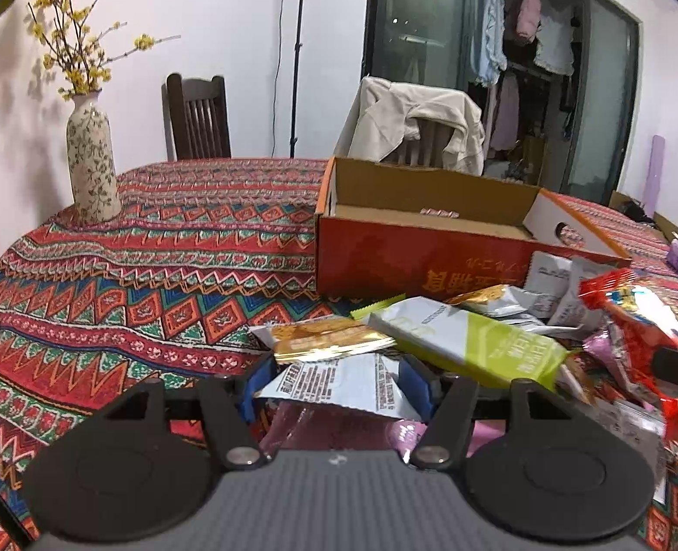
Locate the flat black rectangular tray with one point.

I don't see the flat black rectangular tray anywhere in the frame.

Give a pixel on a gold packet, and its distance along the optical axis in cm.

x=329, y=339, 17.3 cm

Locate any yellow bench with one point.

I don't see the yellow bench anywhere in the frame.

depth from camera for pixel x=383, y=87
[cm] Tell me briefly.

Along the camera's viewing axis, pixel x=383, y=87 is 106.1 cm out.

Find the depth of the white packet near x=342, y=383. [cm] Use a full sentence.

The camera is separated from the white packet near x=342, y=383 by 13.2 cm.

At which pixel can you see the worktop, and how far away, in cm?

x=168, y=252, 31.0 cm

